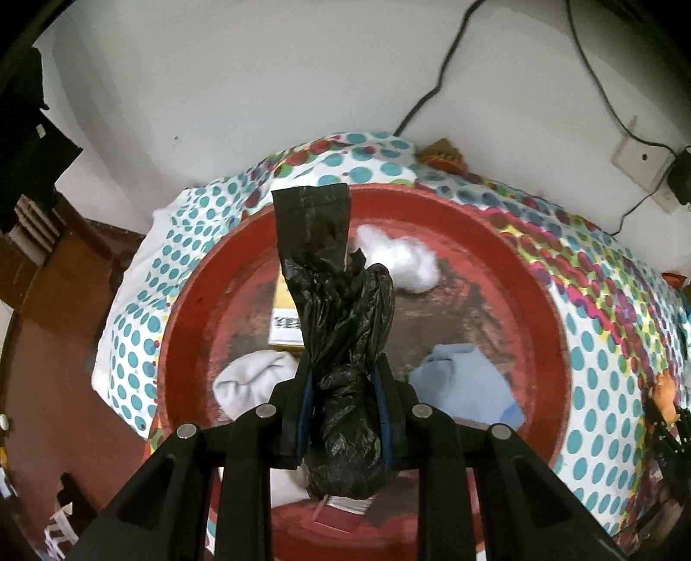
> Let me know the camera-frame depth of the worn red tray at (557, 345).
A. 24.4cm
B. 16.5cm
B. 16.5cm
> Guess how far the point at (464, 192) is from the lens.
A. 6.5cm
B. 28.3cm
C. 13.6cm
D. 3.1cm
B. 28.3cm
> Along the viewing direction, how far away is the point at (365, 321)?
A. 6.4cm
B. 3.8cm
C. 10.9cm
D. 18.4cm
C. 10.9cm
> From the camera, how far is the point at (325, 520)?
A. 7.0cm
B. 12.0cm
B. 12.0cm
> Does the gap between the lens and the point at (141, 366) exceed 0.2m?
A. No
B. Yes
B. Yes
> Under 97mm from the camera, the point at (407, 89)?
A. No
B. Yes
A. No
